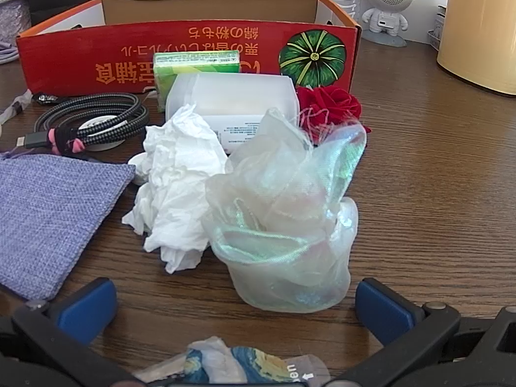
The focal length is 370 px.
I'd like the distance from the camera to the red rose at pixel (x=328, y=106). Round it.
The camera is 9 in from the red rose at pixel (x=328, y=106).
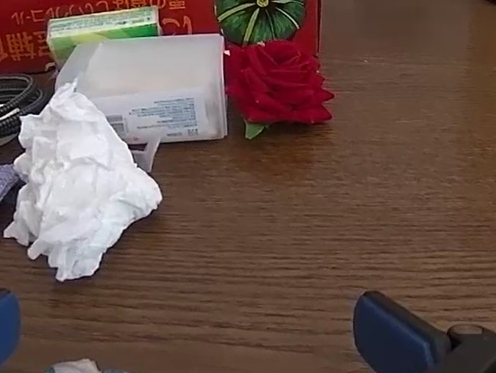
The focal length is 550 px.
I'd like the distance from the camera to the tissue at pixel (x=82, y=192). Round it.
The camera is 8 in from the tissue at pixel (x=82, y=192).
